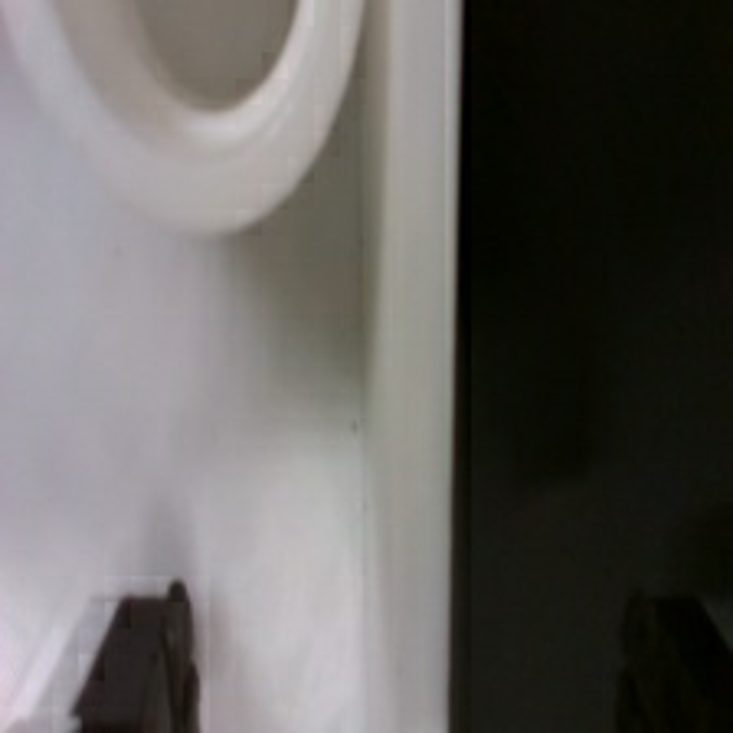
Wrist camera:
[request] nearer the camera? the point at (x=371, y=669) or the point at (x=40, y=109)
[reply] the point at (x=40, y=109)
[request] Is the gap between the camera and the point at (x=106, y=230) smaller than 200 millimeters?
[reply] yes
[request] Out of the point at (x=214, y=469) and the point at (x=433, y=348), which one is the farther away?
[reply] the point at (x=214, y=469)
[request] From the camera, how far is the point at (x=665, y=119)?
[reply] around 89 millimeters
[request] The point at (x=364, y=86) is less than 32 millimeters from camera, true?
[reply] no
